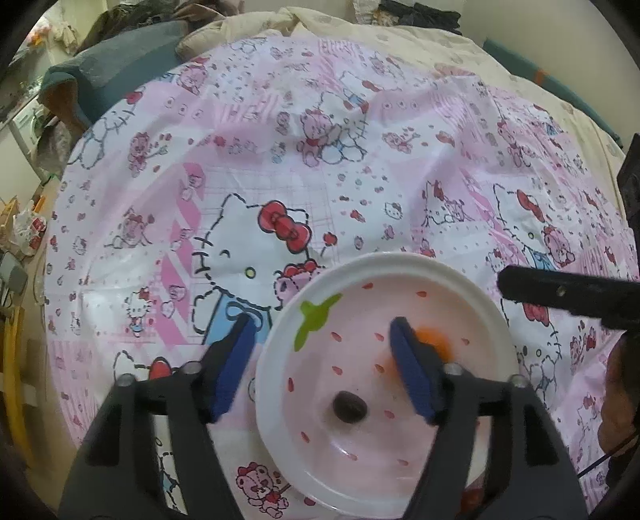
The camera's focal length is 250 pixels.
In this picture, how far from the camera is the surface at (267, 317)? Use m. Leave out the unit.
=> 0.170
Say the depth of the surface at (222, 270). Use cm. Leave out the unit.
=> 17.8
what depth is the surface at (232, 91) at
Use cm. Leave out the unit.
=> 29.0
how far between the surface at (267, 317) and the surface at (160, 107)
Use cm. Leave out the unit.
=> 28.0
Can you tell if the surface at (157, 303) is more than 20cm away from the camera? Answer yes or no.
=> no
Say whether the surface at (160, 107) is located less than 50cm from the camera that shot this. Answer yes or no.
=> yes
